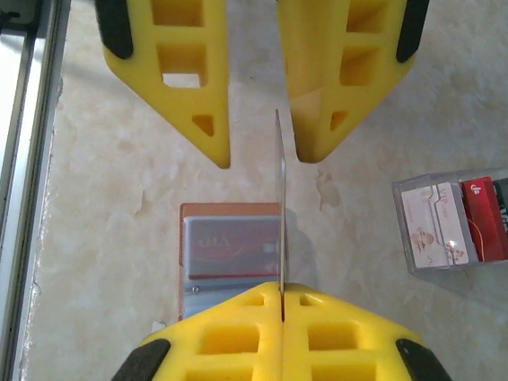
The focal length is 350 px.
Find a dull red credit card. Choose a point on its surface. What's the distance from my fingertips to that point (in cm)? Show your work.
Where the fingertips would meet: pixel (280, 302), depth ≈ 9.3 cm
Dull red credit card: pixel (480, 201), depth ≈ 37.7 cm
Ahead = object depth − fingertip depth = 37.7 − 9.3 = 28.4 cm
Right of the fingertips ≈ 21.7 cm
Down from the fingertips ≈ 0.0 cm
Straight-line distance = √(ahead² + right² + down²) = √(28.4² + 21.7² + 0.0²) = 35.7 cm
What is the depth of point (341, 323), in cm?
7.0
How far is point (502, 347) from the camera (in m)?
0.401
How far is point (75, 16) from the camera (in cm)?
36.7
